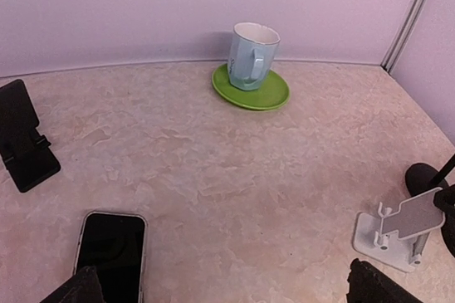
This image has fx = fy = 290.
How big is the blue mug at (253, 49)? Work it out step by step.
Physical span ≈ 12.6 cm
Edges: (247, 90), (258, 24)
Apparent span = sqrt((258 - 247)^2 + (90 - 24)^2) = 67 px
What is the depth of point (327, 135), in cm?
50.5
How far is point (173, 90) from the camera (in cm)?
52.1
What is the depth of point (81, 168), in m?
0.37
